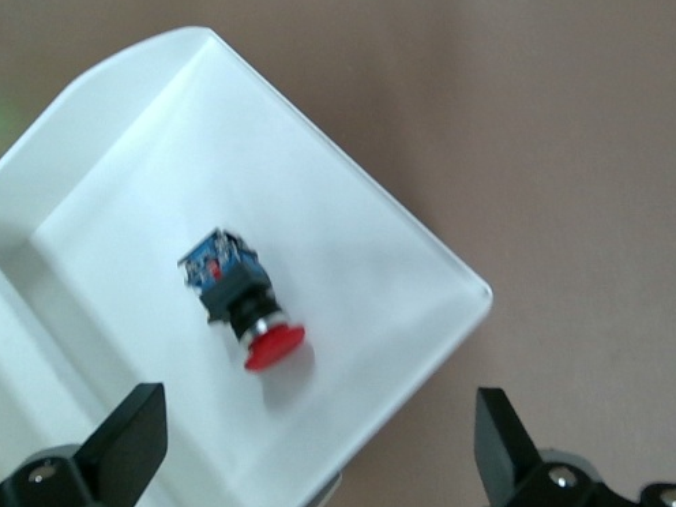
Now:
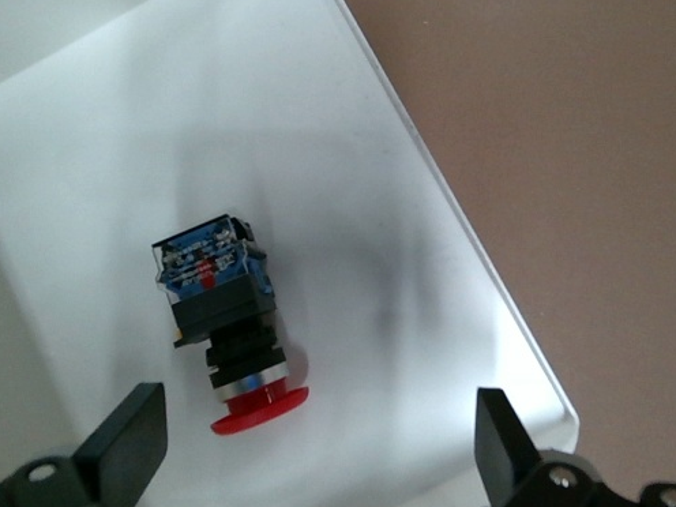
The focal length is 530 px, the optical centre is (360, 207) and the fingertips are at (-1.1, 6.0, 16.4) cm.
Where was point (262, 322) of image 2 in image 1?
[259, 290]
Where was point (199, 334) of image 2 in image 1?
[220, 309]
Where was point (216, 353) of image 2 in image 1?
[233, 317]
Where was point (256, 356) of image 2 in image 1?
[259, 310]
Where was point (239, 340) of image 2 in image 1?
[246, 303]
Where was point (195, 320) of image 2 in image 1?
[215, 302]
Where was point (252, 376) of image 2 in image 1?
[261, 324]
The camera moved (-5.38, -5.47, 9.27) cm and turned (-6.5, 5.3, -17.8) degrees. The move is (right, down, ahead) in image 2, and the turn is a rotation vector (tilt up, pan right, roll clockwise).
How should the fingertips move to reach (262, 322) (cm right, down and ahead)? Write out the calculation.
Same point in image 1: (259, 290)
Lens distortion: small
Corrected for the turn = (259, 290) rotated by (6.5, -5.3, 17.8) degrees = (197, 188)
Parallax in y = 188 - 322 = -134 px
Pixels from centre = 188 - 207 = -19 px
Depth = (focal length × move down - pixels from centre × move ahead) / parallax = (530 × (-5.47) - (-19) × 9.27) / (-134) = (-2899.1 - (-176.13)) / (-134) = -2722.97 / (-134) = 20.3 cm
Right of the camera = (x - centre x) × depth / focal length = (262 - 360) × 20.3 / 530 = -3.8 cm
Down from the camera = (y - centre y) × depth / focal length = (322 - 207) × 20.3 / 530 = 4.4 cm
From the fingertips = (right, down, depth) - fingertips = (-3.8, 4.4, 20.3) - (-1.1, 6.0, 16.4) = (-2.7, -1.6, 3.9) cm
Between the fingers? no
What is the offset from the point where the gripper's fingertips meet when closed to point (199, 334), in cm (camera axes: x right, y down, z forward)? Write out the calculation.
Same point in image 1: (220, 309)
Lens distortion: small
Corrected for the turn = (220, 309) rotated by (6.5, -5.3, 17.8) degrees = (153, 195)
Parallax in y = 195 - 334 = -139 px
Pixels from centre = 195 - 207 = -12 px
Depth = (focal length × move down - pixels from centre × move ahead) / parallax = (530 × (-5.47) - (-12) × 9.27) / (-139) = (-2899.1 - (-111.24)) / (-139) = -2787.86 / (-139) = 20.1 cm
Right of the camera = (x - centre x) × depth / focal length = (199 - 360) × 20.1 / 530 = -6.1 cm
Down from the camera = (y - centre y) × depth / focal length = (334 - 207) × 20.1 / 530 = 4.8 cm
From the fingertips = (right, down, depth) - fingertips = (-6.1, 4.8, 20.1) - (-1.1, 6.0, 16.4) = (-5.0, -1.2, 3.7) cm
Between the fingers? no
